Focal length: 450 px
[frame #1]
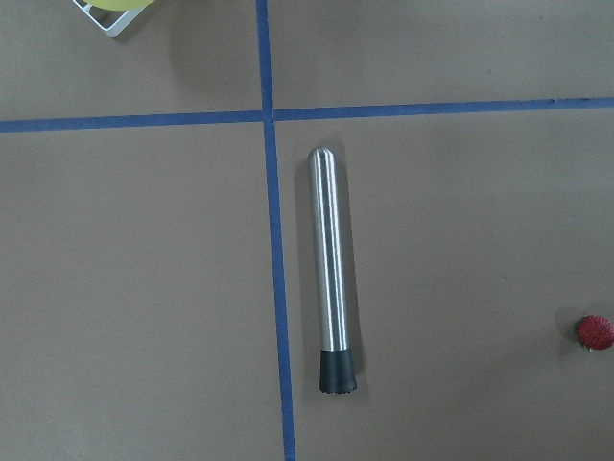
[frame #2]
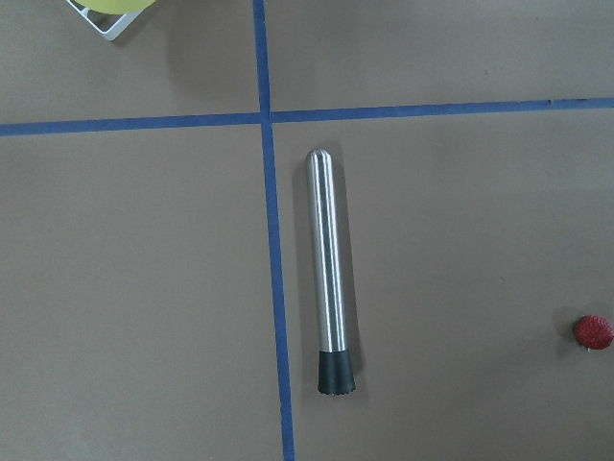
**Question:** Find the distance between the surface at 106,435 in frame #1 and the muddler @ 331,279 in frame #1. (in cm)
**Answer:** The vector from the surface at 106,435 in frame #1 to the muddler @ 331,279 in frame #1 has a length of 23.3 centimeters.

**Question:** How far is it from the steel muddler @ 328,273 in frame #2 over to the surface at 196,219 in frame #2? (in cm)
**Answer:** Measured in 3D, the distance from the steel muddler @ 328,273 in frame #2 to the surface at 196,219 in frame #2 is 12.4 centimeters.

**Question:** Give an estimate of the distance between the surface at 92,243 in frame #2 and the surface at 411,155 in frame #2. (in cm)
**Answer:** Measured in 3D, the distance from the surface at 92,243 in frame #2 to the surface at 411,155 in frame #2 is 28.9 centimeters.

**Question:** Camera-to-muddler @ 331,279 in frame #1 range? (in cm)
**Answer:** The distance from the camera to the muddler @ 331,279 in frame #1 is 38.2 centimeters.

